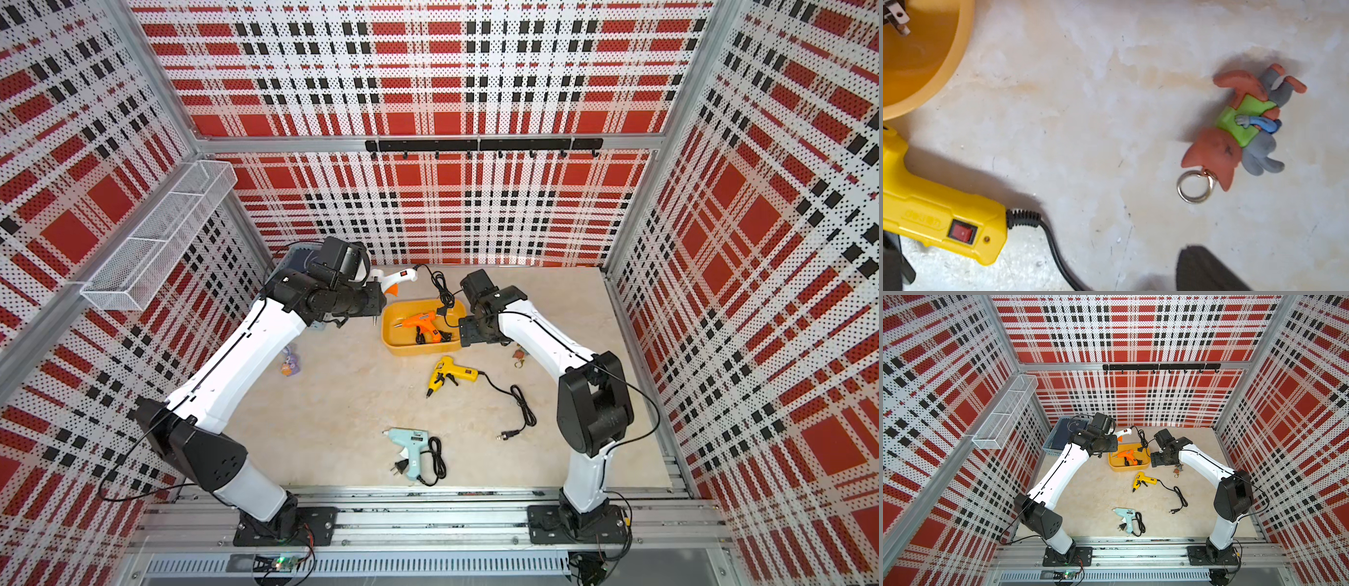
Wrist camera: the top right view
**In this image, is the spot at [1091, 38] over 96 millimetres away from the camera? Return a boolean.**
True

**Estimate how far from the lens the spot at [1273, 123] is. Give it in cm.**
22.8

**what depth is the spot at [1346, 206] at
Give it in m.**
0.280

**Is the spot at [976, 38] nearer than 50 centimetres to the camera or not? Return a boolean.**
True

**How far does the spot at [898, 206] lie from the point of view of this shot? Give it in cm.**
18.5

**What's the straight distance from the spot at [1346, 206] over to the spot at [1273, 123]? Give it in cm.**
9.1

